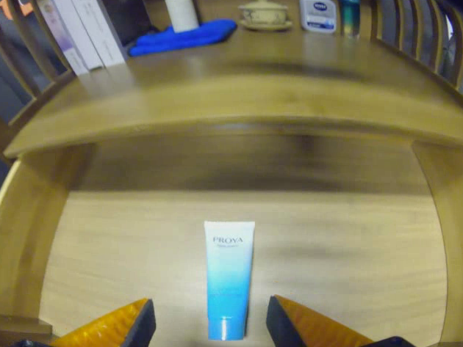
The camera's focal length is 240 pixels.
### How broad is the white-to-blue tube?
It's about 0.037 m across.

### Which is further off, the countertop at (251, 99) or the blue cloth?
The blue cloth sits farther back.

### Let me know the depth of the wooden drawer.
I'd estimate 0.194 m.

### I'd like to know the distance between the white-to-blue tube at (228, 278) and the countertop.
It's about 0.162 m.

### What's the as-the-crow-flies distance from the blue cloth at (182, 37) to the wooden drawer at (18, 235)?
Somewhere around 0.355 m.

